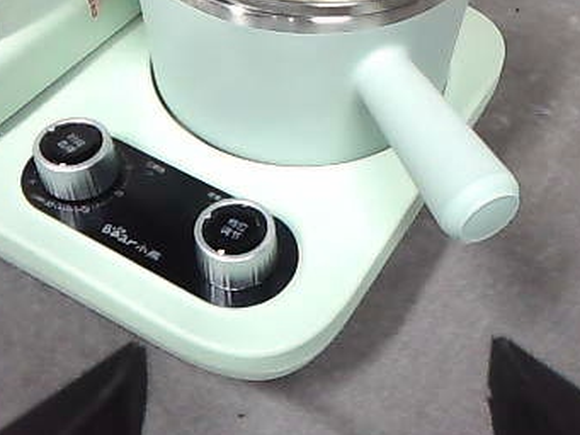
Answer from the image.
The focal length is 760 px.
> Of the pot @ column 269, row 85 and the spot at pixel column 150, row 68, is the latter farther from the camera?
yes
